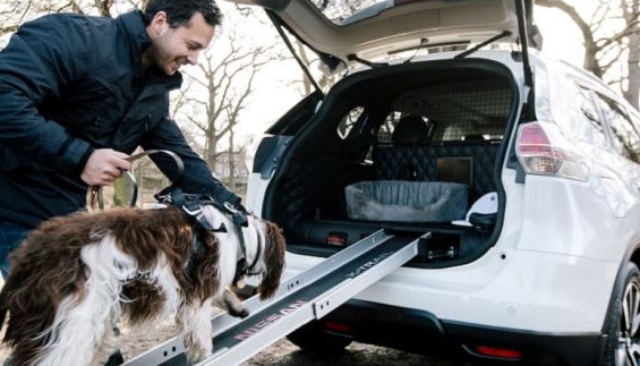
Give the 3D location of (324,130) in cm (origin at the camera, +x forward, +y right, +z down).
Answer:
(391, 3, -35)

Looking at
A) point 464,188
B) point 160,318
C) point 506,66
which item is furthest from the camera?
point 464,188

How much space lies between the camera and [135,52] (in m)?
2.33

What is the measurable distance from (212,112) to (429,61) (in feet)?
88.0

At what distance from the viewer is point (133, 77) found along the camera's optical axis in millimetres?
2358

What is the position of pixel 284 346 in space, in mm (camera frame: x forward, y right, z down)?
(4573, -281, 1301)

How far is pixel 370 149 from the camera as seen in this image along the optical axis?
4487 mm

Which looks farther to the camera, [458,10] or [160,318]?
[458,10]

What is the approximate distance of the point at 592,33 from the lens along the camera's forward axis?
14749mm

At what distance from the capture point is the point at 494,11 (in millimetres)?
3355

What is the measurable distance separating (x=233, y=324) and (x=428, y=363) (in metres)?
2.17

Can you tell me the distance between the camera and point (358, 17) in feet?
12.3

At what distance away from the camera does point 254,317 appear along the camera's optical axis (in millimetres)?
2568

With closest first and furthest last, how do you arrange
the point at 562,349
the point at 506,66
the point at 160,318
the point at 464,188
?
the point at 160,318
the point at 562,349
the point at 506,66
the point at 464,188

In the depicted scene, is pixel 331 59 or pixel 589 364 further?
pixel 331 59

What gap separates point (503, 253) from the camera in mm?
2672

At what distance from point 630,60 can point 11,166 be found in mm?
17398

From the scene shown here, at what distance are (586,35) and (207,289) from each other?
14357 mm

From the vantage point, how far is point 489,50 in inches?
134

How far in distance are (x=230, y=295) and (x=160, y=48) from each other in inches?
43.1

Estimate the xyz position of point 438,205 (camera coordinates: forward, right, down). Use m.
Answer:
(3.64, 0.74, 0.14)

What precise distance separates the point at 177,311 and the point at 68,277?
0.46 metres

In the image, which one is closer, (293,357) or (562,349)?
(562,349)
